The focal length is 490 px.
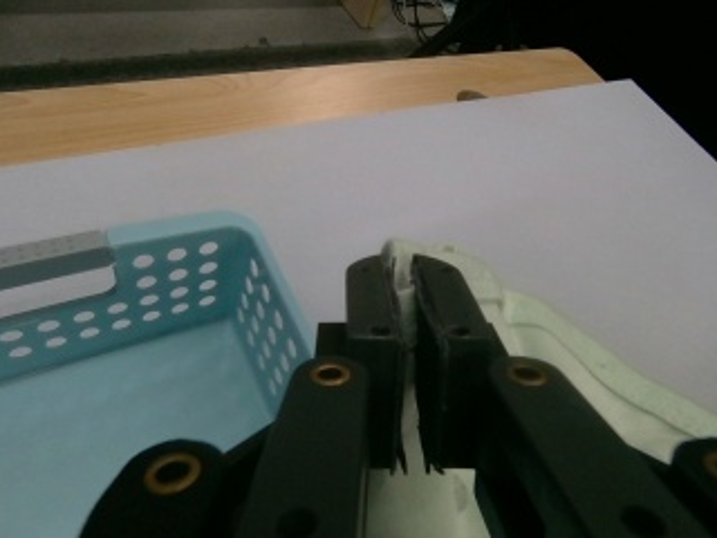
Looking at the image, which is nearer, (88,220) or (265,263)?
(265,263)

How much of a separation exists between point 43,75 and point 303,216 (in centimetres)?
115.8

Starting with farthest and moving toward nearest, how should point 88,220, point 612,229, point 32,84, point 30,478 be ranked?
point 32,84 → point 612,229 → point 88,220 → point 30,478

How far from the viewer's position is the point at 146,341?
0.27 m

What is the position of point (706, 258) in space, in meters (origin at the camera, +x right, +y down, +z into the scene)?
(0.331, -0.009, 0.465)

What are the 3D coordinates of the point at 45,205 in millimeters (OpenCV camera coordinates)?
(-194, -40, 296)

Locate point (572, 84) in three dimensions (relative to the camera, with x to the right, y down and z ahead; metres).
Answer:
(0.275, -0.237, 0.627)

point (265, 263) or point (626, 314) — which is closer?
point (265, 263)

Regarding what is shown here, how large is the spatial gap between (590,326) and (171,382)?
0.30 meters

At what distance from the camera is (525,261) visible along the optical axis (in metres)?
0.39

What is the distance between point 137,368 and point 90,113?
8.97 inches

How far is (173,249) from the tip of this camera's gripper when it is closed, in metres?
0.14

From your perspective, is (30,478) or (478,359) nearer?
(478,359)

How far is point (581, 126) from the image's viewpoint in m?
0.54

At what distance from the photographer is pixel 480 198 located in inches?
16.48

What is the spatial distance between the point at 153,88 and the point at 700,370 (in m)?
0.50

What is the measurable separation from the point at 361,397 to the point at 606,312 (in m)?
0.37

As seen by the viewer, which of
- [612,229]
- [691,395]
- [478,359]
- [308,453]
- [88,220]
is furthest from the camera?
[612,229]

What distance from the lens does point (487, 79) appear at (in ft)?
1.87

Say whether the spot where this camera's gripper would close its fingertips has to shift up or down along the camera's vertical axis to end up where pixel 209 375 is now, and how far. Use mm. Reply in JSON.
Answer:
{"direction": "down", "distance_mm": 51}

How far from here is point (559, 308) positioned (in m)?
0.37

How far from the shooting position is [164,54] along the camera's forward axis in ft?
4.30

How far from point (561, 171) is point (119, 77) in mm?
1167

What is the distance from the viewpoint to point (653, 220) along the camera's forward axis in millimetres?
473

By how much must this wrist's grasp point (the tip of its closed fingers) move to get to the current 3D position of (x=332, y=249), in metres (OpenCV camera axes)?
(-0.026, -0.021, 0.229)

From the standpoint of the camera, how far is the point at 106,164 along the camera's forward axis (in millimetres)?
326

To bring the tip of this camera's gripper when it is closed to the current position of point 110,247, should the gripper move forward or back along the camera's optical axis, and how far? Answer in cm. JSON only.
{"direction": "forward", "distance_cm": 9.1}
